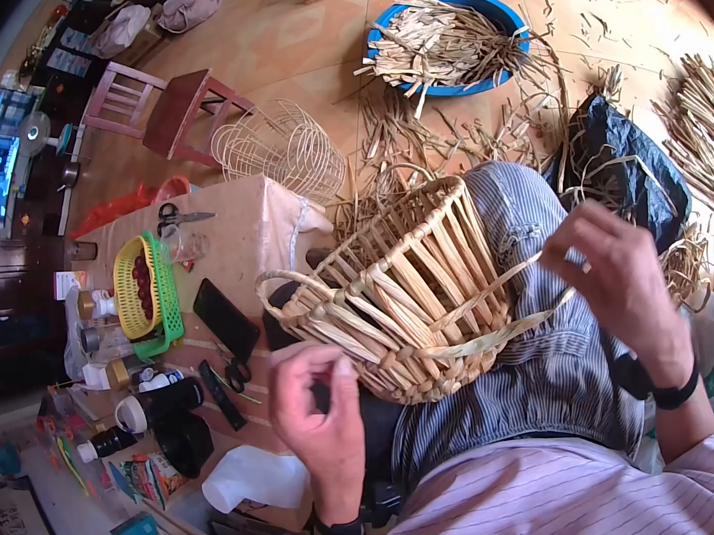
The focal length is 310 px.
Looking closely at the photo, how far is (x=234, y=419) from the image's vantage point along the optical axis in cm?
50.9

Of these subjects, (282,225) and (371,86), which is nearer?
(282,225)

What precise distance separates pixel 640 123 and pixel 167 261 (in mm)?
1314

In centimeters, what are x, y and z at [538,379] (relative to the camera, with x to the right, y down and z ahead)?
(21.5, 13.4, 31.2)

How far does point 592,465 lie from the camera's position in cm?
19.7

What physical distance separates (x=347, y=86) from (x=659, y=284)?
1.018 meters

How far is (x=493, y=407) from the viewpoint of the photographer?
0.317 metres

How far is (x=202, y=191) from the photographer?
0.562 m

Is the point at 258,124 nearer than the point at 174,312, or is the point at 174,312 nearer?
the point at 174,312

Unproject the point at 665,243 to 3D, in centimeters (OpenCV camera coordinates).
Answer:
(76.7, -8.1, 50.1)

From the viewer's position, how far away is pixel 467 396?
33.7cm

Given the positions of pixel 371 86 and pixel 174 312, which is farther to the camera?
pixel 371 86

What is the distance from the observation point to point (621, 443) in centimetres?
24.4

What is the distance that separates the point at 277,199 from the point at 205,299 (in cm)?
34.9

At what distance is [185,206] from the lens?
0.577m

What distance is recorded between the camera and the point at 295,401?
0.226m

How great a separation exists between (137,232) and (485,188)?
0.760 meters

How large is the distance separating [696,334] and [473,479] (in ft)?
2.844

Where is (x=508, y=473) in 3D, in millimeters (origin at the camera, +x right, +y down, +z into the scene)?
(140, 199, 226)

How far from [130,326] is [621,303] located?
0.807 m

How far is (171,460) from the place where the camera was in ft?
1.758
